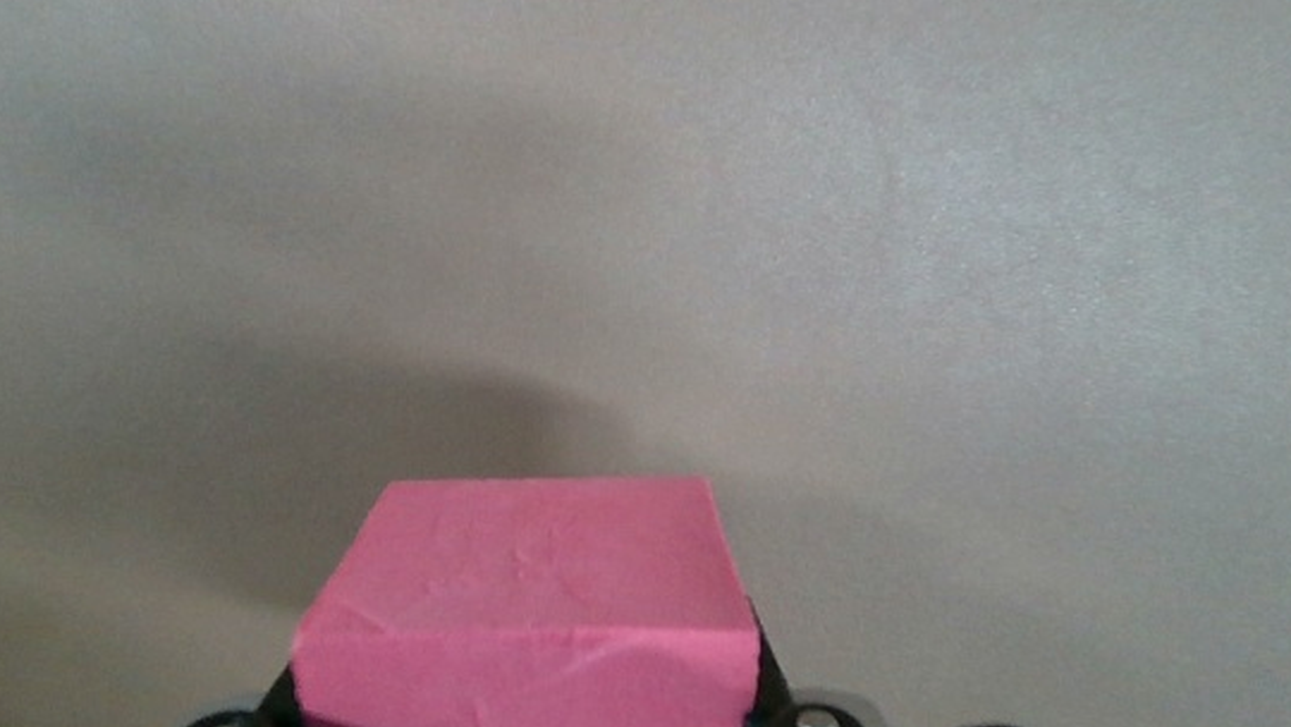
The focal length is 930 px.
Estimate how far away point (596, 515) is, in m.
0.142
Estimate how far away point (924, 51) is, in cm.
21.1
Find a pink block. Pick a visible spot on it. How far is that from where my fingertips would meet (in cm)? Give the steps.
Where the fingertips would meet: pixel (542, 630), depth ≈ 16.4 cm
Pink block: pixel (527, 661), depth ≈ 11.0 cm
Forward = object depth − fingertip depth = 11.0 − 16.4 = -5.4 cm
Right of the fingertips ≈ 0.2 cm
Down from the fingertips ≈ -1.6 cm
Straight-line distance = √(forward² + right² + down²) = √((-5.4)² + 0.2² + (-1.6)²) = 5.6 cm
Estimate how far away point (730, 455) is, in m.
0.227
